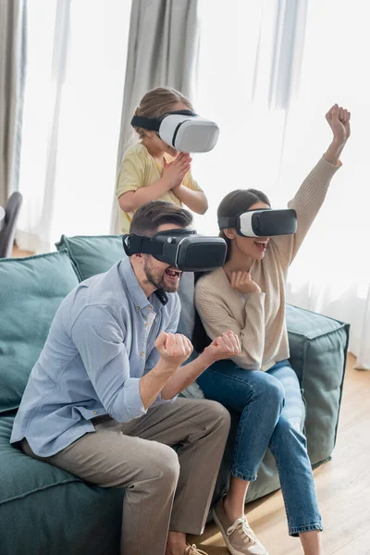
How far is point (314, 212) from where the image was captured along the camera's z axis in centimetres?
258

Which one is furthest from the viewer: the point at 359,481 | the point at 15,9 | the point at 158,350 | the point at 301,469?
the point at 15,9

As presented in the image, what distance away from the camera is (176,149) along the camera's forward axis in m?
2.43

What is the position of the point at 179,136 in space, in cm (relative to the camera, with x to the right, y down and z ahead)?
(-2, -44, 235)

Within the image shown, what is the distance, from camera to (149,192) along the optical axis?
2621mm

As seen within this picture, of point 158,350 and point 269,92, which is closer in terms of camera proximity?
point 158,350

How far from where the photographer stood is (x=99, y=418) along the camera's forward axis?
6.56 feet

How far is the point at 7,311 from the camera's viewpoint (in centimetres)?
222

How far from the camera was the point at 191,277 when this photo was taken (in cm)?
253

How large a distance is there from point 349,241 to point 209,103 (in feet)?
3.91

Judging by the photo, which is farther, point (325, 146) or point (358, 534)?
point (325, 146)

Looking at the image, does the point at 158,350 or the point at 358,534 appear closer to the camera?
the point at 158,350

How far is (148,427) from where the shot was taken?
2.17 m

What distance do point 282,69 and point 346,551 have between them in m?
2.70

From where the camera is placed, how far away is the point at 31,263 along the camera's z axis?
2.38m

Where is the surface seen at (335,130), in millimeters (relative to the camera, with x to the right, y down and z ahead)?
(498, -486, 2490)

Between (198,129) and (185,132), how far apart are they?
42mm

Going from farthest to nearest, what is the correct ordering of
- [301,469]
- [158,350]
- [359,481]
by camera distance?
[359,481] → [301,469] → [158,350]

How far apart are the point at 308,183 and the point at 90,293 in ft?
3.30

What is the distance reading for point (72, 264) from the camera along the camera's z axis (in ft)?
8.27

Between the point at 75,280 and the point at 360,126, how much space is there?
2.09 m

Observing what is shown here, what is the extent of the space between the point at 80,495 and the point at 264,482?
33.2 inches

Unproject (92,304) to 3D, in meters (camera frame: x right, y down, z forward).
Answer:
(-0.23, 0.07, 1.87)
